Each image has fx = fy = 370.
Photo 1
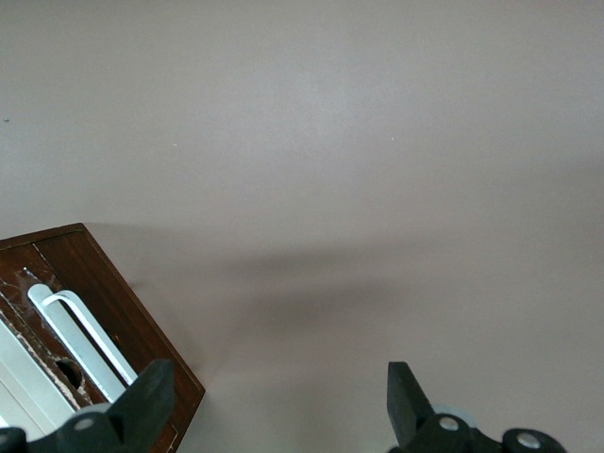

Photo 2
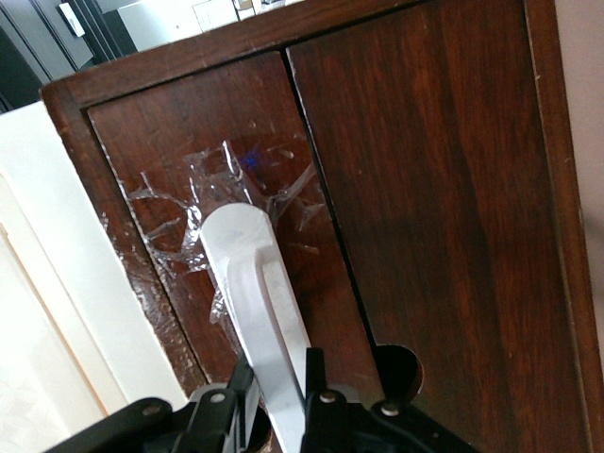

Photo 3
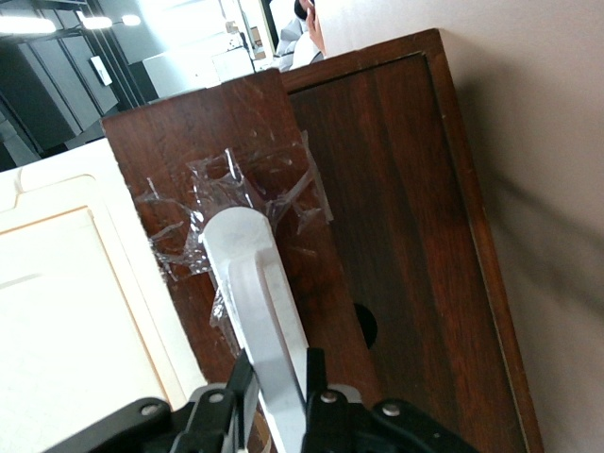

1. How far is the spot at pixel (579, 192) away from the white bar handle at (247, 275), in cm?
16.2 centimeters
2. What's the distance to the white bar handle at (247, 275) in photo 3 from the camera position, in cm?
14.5 centimeters
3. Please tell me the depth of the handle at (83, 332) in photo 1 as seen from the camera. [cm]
46.1 centimeters
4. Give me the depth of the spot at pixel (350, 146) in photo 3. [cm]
24.8 centimeters
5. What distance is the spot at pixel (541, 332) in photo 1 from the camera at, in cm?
62.0 centimeters
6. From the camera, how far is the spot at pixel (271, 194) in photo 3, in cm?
17.4 centimeters
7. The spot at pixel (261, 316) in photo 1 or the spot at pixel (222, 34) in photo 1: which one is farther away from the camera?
The spot at pixel (261, 316) in photo 1
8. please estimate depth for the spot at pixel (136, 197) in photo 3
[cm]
16.6 centimeters
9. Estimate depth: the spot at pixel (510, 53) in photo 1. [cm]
53.2 centimeters
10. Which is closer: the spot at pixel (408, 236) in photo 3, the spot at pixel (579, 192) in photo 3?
The spot at pixel (579, 192) in photo 3
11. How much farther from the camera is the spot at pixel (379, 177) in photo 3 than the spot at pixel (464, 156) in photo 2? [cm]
8.0 centimeters
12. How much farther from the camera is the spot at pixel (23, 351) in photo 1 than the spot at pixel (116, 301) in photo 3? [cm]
13.8 centimeters
